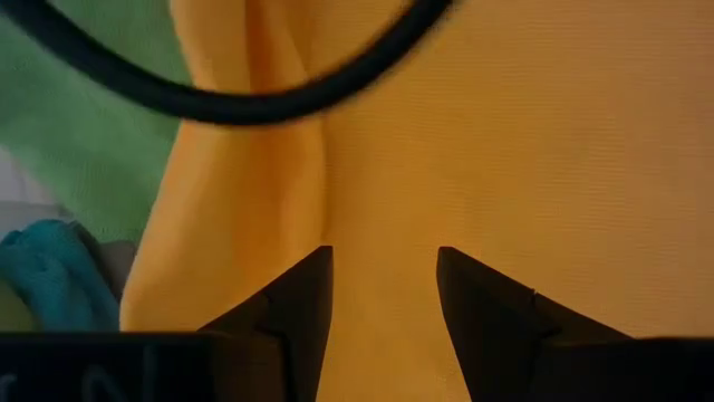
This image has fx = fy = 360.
Input: I need to center on the orange towel seen at x=521, y=152. Shift left or right?
Output: right
Input: how far is the hand from the green towel seen at x=87, y=141 at the finger tips
Output: 0.17 m
Input: How far is the orange towel seen at x=521, y=152 in front of your fingers, counting only the direction they point?
Output: 0.05 m
